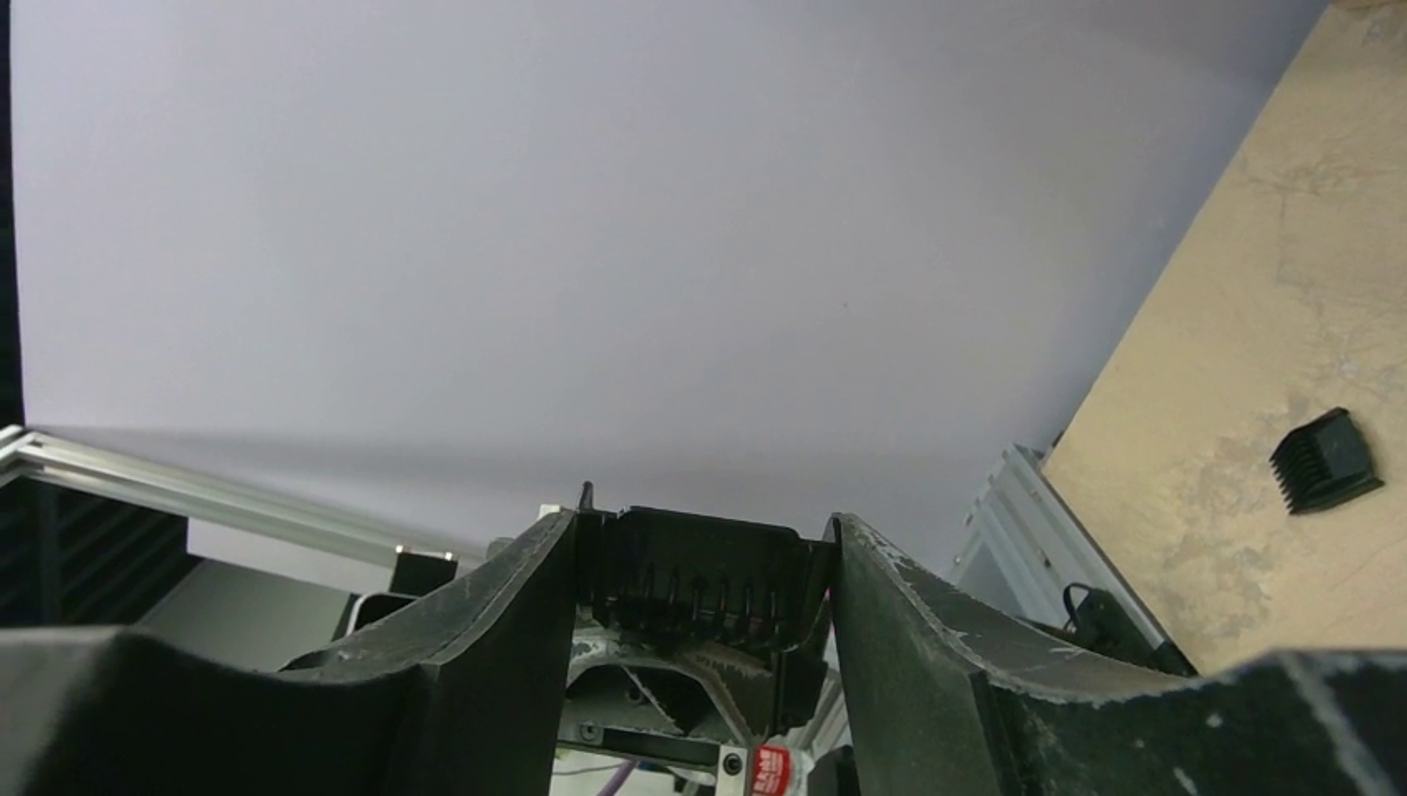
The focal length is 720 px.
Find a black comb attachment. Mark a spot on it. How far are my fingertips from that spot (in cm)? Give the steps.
Where the fingertips would meet: at (707, 535), depth ≈ 14.8 cm
Black comb attachment: at (1321, 460), depth ≈ 39.9 cm
Ahead = object depth − fingertip depth = 39.9 − 14.8 = 25.1 cm
Right of the fingertips ≈ 34.1 cm
Down from the fingertips ≈ 0.3 cm
Total distance = √(ahead² + right² + down²) = √(25.1² + 34.1² + 0.3²) = 42.3 cm
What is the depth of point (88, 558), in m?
2.657
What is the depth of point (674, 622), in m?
0.134
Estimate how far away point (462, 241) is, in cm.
61.7
